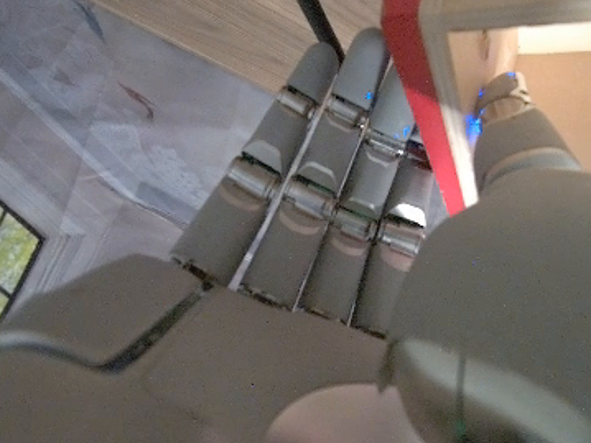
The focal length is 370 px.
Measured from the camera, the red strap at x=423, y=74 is 0.084 m away.
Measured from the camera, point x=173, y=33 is 0.483 m away.
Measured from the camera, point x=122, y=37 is 0.509 m away.
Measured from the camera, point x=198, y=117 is 0.499 m away.
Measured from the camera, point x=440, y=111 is 0.092 m away.
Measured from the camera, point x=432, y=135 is 0.101 m away.
